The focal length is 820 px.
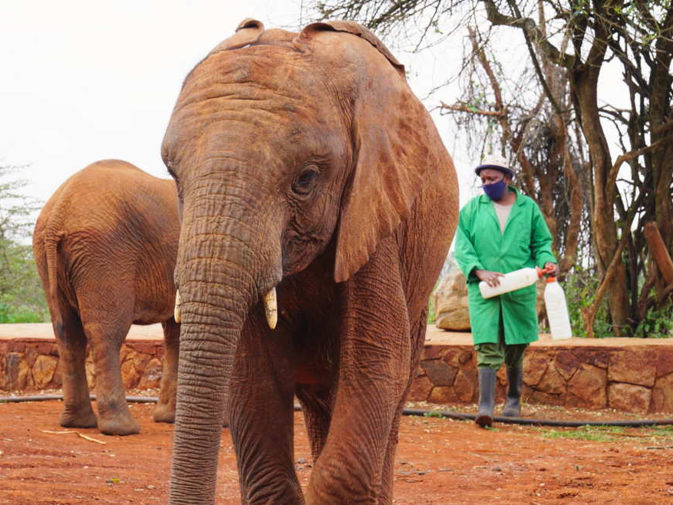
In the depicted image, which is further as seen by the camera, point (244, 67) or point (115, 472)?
point (115, 472)

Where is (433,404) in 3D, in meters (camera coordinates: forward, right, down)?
(8.49, 1.00, 1.57)

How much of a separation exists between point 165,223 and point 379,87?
4286 millimetres

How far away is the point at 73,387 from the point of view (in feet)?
20.7

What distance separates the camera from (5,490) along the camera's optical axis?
12.4 feet

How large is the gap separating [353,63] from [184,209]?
79cm

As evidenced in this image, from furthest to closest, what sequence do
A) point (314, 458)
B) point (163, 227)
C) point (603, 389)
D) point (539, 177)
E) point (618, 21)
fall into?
point (539, 177)
point (618, 21)
point (603, 389)
point (163, 227)
point (314, 458)

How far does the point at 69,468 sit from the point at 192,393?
2736mm

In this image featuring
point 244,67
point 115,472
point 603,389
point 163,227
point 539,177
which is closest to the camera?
point 244,67

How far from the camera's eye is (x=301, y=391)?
12.0ft

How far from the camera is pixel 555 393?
27.3 ft

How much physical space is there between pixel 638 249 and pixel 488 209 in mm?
4055

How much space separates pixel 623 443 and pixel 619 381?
1.75 meters

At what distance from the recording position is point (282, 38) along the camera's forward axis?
9.06 feet

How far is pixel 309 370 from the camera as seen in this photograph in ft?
10.6

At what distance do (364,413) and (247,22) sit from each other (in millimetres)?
1407

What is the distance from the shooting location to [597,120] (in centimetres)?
1067

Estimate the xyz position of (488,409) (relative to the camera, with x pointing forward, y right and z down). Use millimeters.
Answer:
(7058, 1300, 1345)

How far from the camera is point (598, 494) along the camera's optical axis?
4510 millimetres

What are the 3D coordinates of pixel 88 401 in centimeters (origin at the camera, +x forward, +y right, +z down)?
(641, -197, 118)

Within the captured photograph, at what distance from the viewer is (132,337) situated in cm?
933

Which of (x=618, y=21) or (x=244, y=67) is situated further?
(x=618, y=21)

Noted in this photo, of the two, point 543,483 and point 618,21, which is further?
point 618,21
